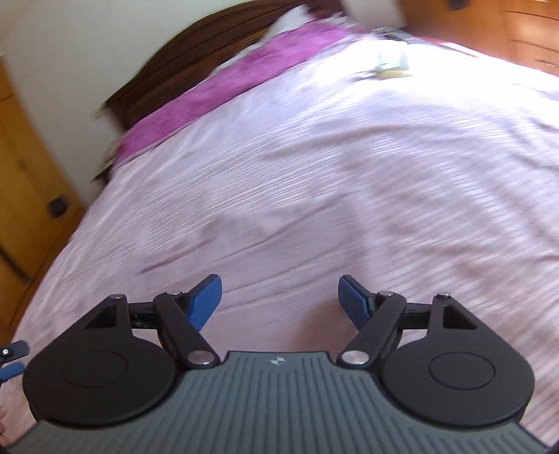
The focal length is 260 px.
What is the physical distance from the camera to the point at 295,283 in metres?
0.208

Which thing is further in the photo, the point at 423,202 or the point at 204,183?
the point at 204,183

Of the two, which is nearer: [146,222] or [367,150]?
[367,150]

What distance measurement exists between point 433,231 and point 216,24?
6.726 feet

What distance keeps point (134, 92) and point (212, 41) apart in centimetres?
74.3

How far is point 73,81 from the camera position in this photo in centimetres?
151.7

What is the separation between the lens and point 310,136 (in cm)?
41.4

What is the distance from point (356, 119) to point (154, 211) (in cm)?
41.9

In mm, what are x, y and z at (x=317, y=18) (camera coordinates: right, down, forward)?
(282, -1453, 1477)

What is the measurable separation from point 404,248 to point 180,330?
0.564 ft

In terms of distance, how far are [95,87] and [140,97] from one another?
1.630 ft

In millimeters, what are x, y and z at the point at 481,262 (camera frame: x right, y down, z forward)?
(141, 31, 140)

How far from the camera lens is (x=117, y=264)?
0.389m

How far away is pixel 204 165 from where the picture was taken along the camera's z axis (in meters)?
0.545

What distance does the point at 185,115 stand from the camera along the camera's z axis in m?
1.289

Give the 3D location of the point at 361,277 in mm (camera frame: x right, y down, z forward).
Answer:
(61, 44, 185)

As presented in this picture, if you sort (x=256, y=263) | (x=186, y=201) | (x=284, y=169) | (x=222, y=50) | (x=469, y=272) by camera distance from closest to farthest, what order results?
(x=469, y=272), (x=256, y=263), (x=284, y=169), (x=186, y=201), (x=222, y=50)

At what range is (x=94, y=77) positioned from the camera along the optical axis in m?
1.556

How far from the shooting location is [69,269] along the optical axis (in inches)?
20.39

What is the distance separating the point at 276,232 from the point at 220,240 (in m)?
0.073

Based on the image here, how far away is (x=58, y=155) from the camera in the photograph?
73.46 inches

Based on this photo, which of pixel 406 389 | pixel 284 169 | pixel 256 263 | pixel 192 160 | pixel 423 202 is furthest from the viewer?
pixel 192 160

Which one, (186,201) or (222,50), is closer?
(186,201)
